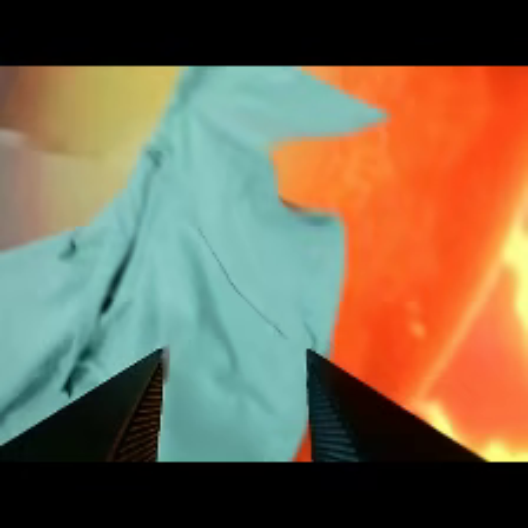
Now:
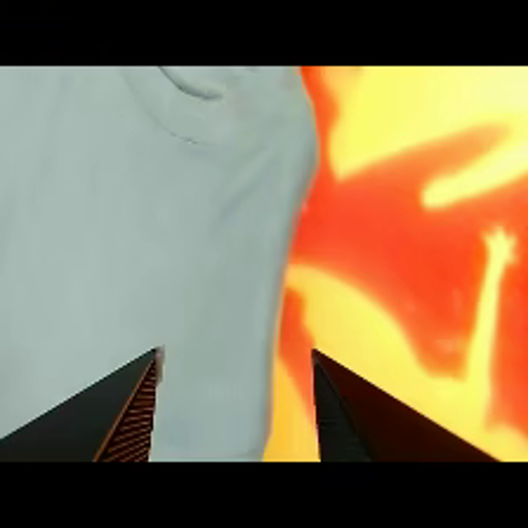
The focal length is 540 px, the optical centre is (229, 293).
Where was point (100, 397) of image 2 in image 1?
on the gripper
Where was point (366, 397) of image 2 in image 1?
on the gripper
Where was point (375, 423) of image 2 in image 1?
on the gripper
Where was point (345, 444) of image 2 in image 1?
on the gripper
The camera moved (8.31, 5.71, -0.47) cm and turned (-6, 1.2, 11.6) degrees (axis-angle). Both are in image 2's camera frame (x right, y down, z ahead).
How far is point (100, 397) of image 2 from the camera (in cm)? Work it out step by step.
In image 1: it moves with the camera, so can't triangulate
Depth ≈ 12.7 cm
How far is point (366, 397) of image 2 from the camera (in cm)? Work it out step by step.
In image 1: it moves with the camera, so can't triangulate
Depth ≈ 13.2 cm
